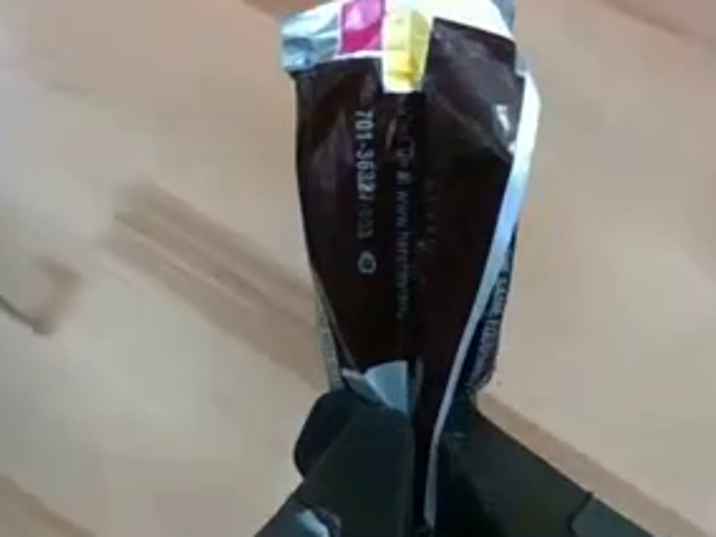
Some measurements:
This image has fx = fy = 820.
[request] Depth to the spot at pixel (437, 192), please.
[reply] about 9.2 cm
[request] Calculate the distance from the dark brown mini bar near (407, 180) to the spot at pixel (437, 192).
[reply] about 0.4 cm
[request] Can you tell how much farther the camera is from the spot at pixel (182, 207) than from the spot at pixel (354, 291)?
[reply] about 8.9 cm
